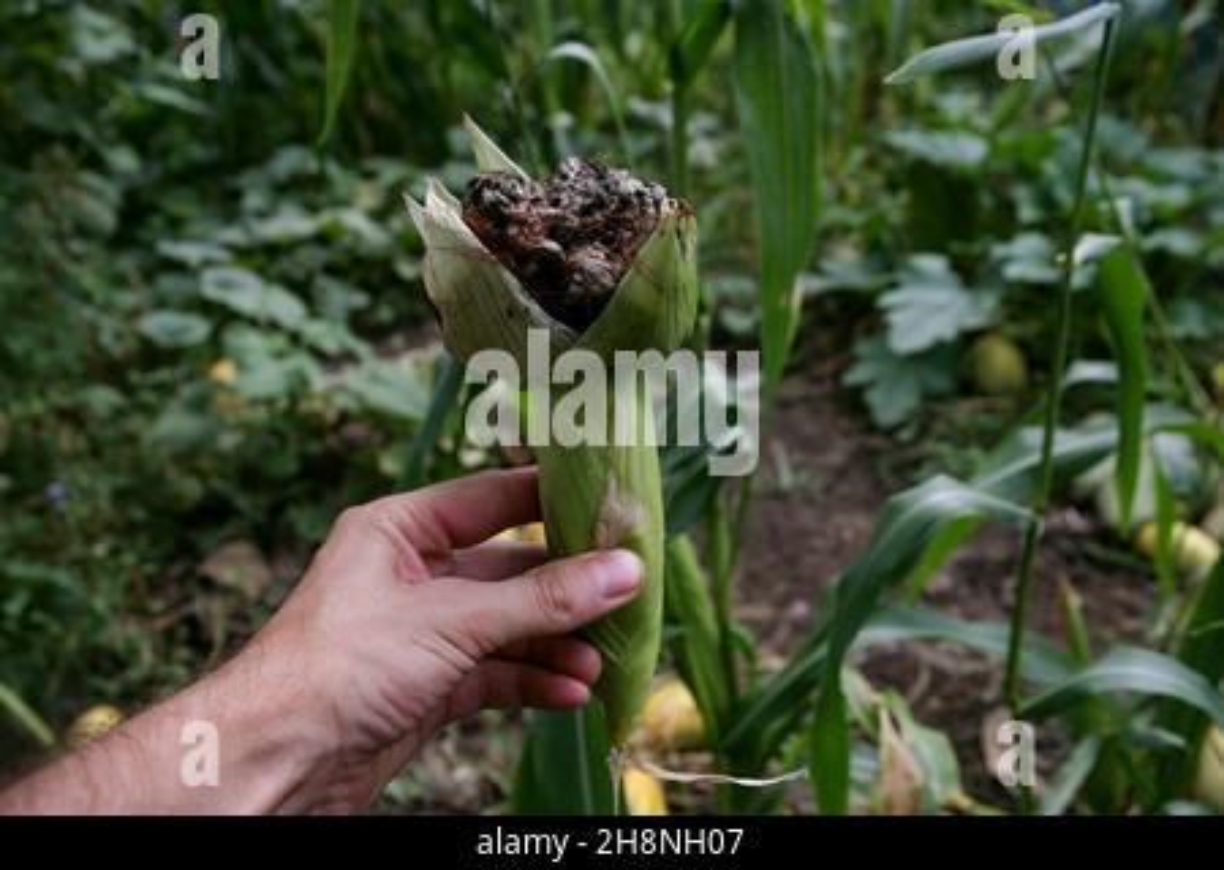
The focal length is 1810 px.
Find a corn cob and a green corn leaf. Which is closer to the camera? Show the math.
Corn cob: pixel (594, 305), depth ≈ 77.2 cm
Green corn leaf: pixel (991, 482), depth ≈ 112.0 cm
Depths: 77.2 < 112.0
Closer to the camera: corn cob
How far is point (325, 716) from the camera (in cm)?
83.8
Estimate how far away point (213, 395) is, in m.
1.650
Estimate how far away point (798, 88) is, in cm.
103.0
